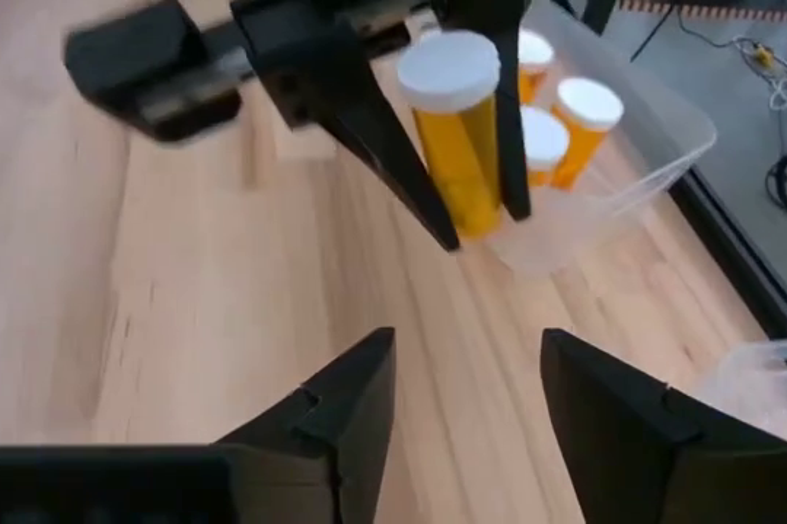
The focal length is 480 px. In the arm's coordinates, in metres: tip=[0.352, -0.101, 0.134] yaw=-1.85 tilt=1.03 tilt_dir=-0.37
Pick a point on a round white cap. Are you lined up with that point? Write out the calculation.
Round white cap: pixel (544, 130)
Going straight down, the gripper lands at: (406, 486)
Error right in the image ≈ 0.066 m
Error up in the image ≈ 0.176 m
Image right, in the arm's axes = (cos(yaw), sin(yaw)) = (cos(-1.85), sin(-1.85)) = (-0.276, -0.961)
Image up, in the arm's axes = (-sin(yaw), cos(yaw)) = (0.961, -0.276)
Move = error right × image right + error up × image up = 0.066 × (-0.276, -0.961) + 0.176 × (0.961, -0.276) = (0.151, -0.112) m
Goal = tip + move = (0.352, -0.101) + (0.151, -0.112) = (0.503, -0.213) m
Length of the move = √(0.151² + (-0.112)²) = 0.188 m
Lined up (within 0.02 m)? 0.188 ≥ 0.02, so no
